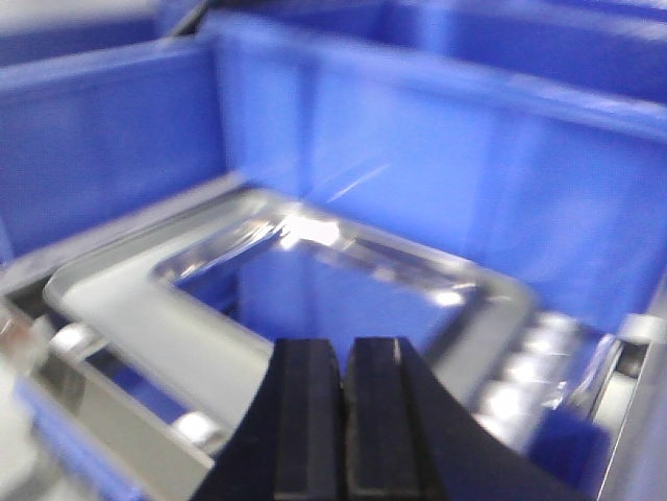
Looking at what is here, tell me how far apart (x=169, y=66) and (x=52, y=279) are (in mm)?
234

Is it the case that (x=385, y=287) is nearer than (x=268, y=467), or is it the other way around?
(x=268, y=467)

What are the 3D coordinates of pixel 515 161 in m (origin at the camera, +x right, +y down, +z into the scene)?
(0.135, -0.054, 0.386)

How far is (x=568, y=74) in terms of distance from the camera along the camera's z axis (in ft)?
2.18

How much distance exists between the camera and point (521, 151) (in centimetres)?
38.0

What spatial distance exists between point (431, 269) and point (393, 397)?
36.3 centimetres

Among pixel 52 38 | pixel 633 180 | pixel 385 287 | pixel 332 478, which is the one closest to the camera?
pixel 332 478

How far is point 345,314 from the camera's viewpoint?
419 mm

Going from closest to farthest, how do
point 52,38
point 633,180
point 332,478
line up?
1. point 332,478
2. point 633,180
3. point 52,38

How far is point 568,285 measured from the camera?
409 mm

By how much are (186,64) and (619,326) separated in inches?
18.27

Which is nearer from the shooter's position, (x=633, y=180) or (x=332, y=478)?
(x=332, y=478)

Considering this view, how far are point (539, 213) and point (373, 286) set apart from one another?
0.14 meters

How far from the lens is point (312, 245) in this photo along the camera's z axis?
503mm

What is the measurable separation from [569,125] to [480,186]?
0.269ft

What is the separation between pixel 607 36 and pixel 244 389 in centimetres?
59.3

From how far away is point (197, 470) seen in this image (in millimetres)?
307

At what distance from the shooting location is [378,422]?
0.287 ft

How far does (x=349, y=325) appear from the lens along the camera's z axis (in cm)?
40.9

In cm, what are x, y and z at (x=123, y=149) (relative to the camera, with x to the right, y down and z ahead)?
(-21.0, -8.5, 52.0)

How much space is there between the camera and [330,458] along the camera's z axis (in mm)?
77

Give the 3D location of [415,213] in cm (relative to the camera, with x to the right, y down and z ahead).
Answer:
(7.4, -1.9, 46.5)

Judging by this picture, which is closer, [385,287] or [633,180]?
[633,180]
